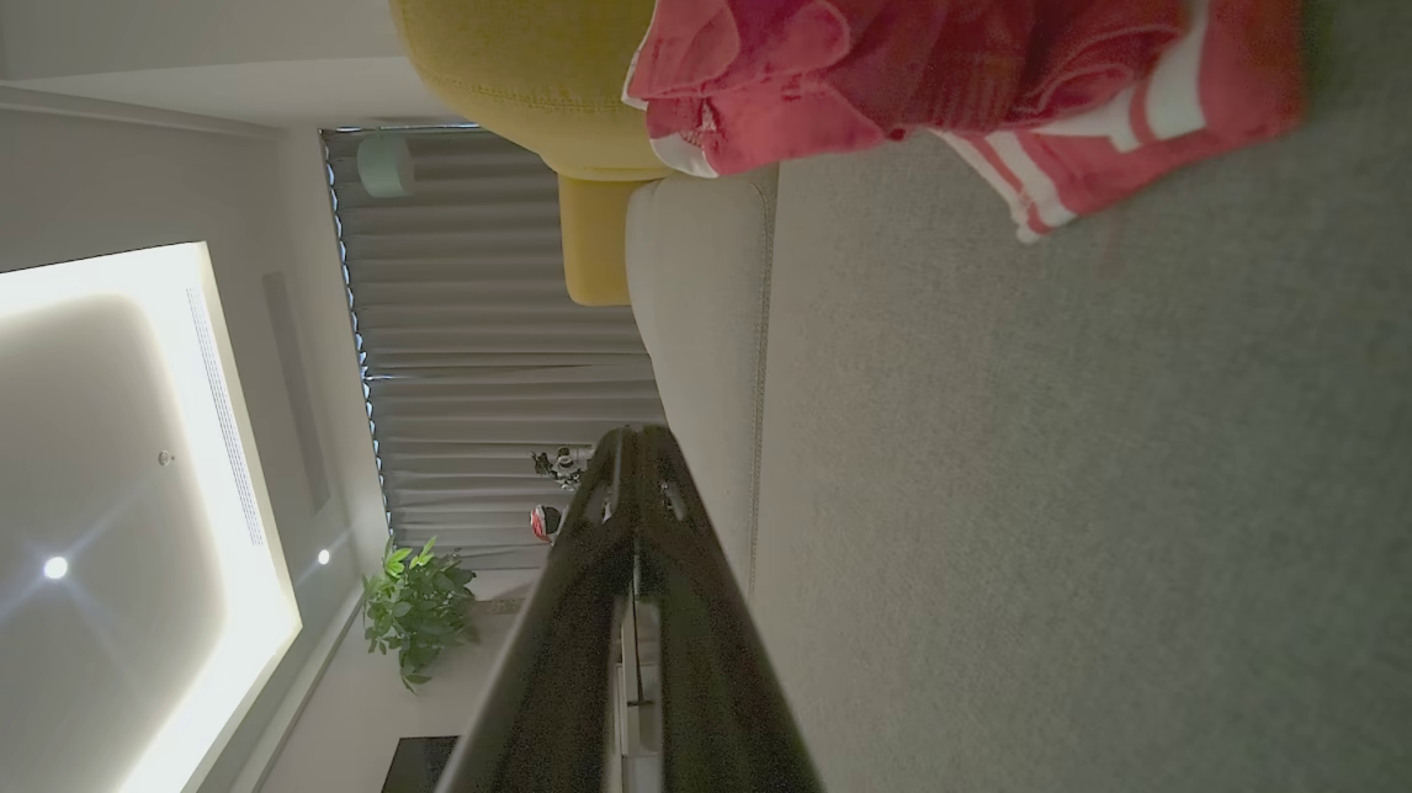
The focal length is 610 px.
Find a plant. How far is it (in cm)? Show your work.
Pixel: (419, 597)
Edge pixels: (368, 646), (460, 568)
Apparent size = √((460 − 368)² + (646 − 568)²) = 121 px
Real size ≈ 70.7 cm
Distance = focal length × real size / apparent size = 610 × 70.7 / 121 = 356.4 cm
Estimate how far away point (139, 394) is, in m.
2.629
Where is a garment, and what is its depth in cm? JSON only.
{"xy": [863, 21], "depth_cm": 10.6}
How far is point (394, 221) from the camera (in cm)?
369.6
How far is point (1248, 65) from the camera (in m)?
0.094
